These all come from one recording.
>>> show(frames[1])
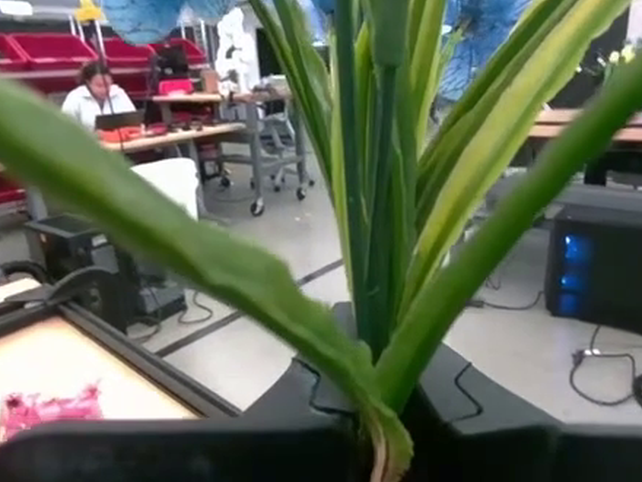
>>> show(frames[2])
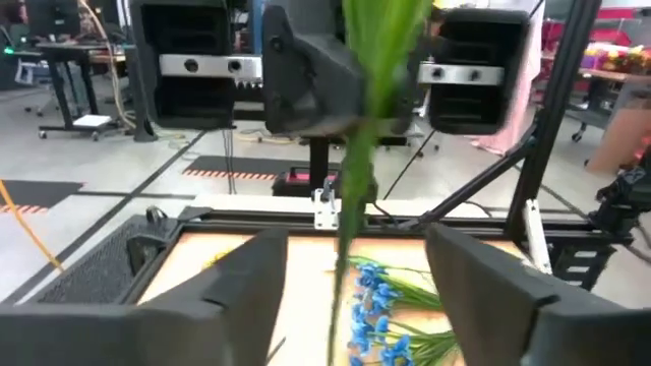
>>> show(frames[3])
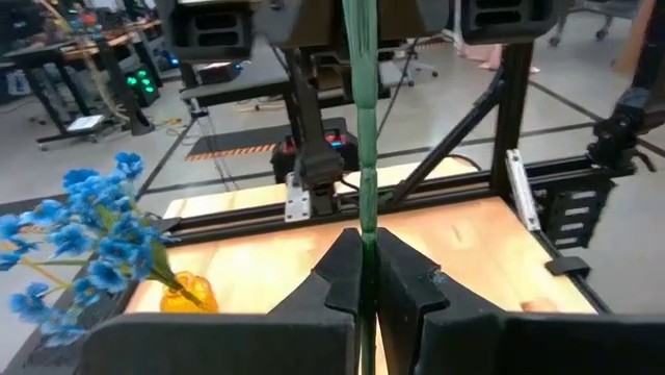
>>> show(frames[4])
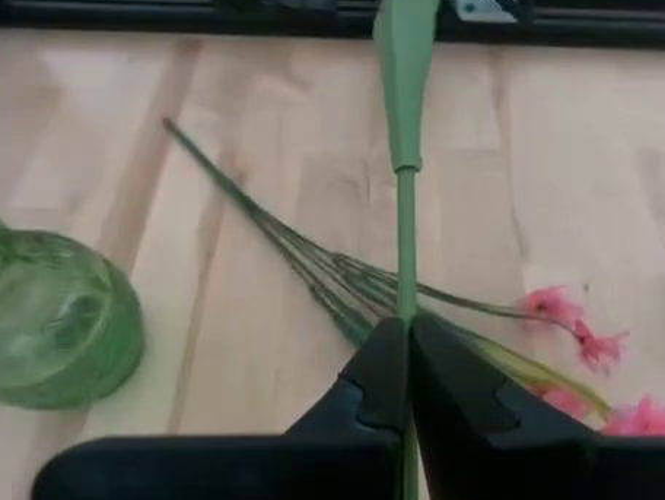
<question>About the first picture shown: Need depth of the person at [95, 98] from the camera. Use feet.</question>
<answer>About 11ft</answer>
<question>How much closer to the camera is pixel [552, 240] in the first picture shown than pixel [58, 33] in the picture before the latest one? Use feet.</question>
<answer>4ft</answer>
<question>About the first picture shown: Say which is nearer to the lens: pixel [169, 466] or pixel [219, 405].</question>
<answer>Pixel [169, 466]</answer>
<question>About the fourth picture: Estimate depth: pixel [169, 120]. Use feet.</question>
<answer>About 1ft</answer>
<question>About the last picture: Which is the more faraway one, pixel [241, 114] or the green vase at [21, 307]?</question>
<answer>Pixel [241, 114]</answer>
